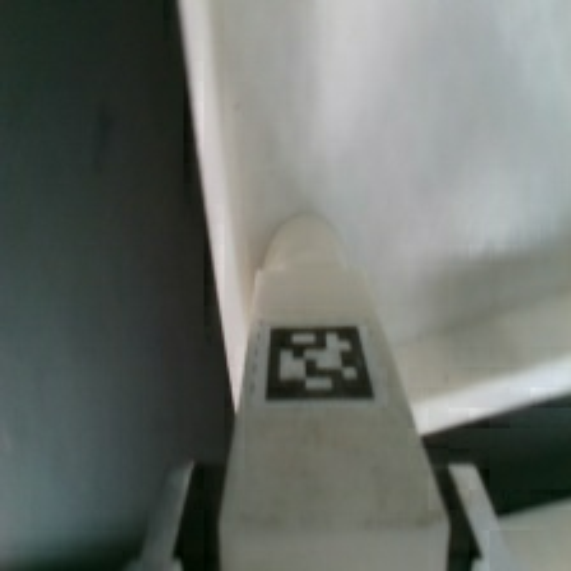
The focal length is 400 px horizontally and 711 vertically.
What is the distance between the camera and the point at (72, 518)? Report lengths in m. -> 0.168
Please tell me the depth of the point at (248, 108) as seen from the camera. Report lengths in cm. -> 13.5
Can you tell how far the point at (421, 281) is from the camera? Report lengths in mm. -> 148
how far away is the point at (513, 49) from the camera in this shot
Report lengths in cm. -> 13.3
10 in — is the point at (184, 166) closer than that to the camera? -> Yes
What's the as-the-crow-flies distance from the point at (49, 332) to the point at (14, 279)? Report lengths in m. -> 0.016
